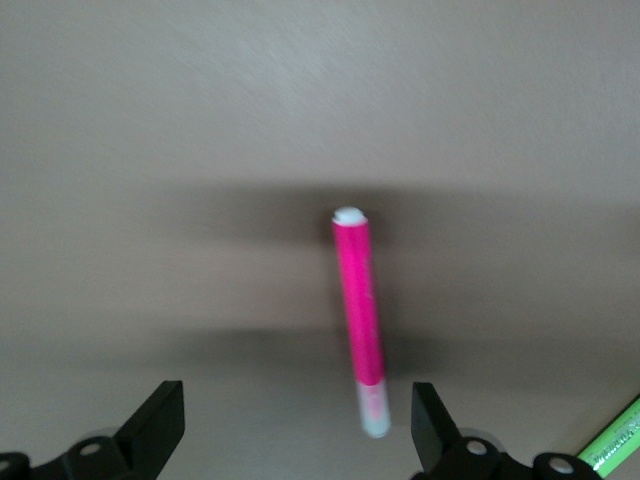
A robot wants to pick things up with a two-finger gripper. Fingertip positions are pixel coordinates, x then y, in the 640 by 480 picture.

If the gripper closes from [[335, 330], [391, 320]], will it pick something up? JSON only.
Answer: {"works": true}

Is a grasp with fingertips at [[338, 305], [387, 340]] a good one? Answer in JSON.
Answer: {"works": false, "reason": "slips"}

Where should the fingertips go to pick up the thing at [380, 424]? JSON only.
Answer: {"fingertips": [[331, 327], [394, 318]]}

